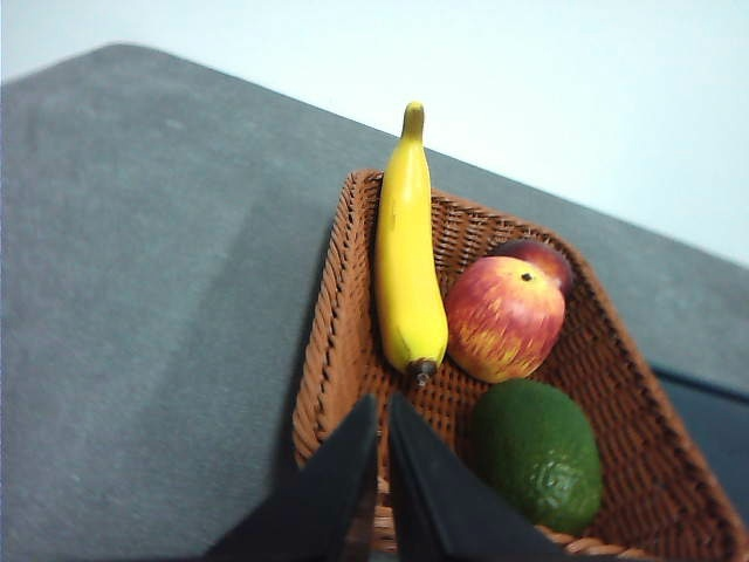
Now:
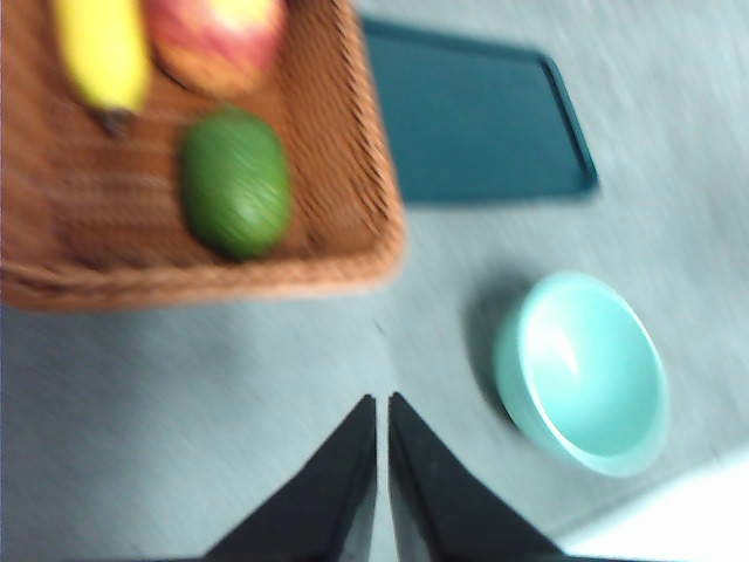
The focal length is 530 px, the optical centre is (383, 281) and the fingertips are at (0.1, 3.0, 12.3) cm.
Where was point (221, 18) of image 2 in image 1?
[521, 302]
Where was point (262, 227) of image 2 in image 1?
[579, 504]
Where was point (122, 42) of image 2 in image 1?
[437, 314]
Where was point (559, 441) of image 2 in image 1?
out of view
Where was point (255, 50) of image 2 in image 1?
[545, 335]
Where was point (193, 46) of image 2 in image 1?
[492, 325]
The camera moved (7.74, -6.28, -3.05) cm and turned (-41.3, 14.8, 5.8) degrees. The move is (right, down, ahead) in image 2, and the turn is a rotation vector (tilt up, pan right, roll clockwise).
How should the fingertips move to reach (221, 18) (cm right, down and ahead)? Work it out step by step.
Match in image 1: (521, 302)
Lens distortion: small
Without the rotation = (521, 302) rotated by (41.3, -14.8, -5.8) degrees = (372, -154)
Disparity in y = -154 - 18 = -172 px
Pixels from centre = -154 - 281 = -435 px
Depth = (focal length · move down - pixels from centre · move ahead) / disparity = (530 · (-6.28) - (-435) · (-3.05)) / (-172) = (-3328.4 - 1326.75) / (-172) = -4655.15 / (-172) = 27.1 cm
Right of the camera = (x - centre x) · depth / focal length = (221 - 383) · 27.1 / 530 = -8.3 cm
Down from the camera = (y - centre y) · depth / focal length = (18 - 281) · 27.1 / 530 = -13.4 cm
From the fingertips = (right, down, depth) - fingertips = (-8.3, -13.4, 27.1) - (0.1, 3.0, 12.3) = (-8.4, -16.4, 14.8) cm
Between the fingers? no
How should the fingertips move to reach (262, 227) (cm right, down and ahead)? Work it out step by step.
Match in image 1: (579, 504)
Lens distortion: small
Without the rotation = (579, 504) rotated by (41.3, -14.8, -5.8) degrees = (427, 88)
Disparity in x = 427 - 262 = 165 px
Pixels from centre = 427 - 383 = 44 px
Depth = (focal length · move right - pixels from centre · move ahead) / disparity = (530 · 7.74 - 44 · (-3.05)) / 165 = (4102.2 - (-134.2)) / 165 = 4236.4 / 165 = 25.7 cm
Right of the camera = (x - centre x) · depth / focal length = (262 - 383) · 25.7 / 530 = -5.9 cm
Down from the camera = (y - centre y) · depth / focal length = (227 - 281) · 25.7 / 530 = -2.6 cm
From the fingertips = (right, down, depth) - fingertips = (-5.9, -2.6, 25.7) - (0.1, 3.0, 12.3) = (-6.0, -5.6, 13.4) cm
Between the fingers? no
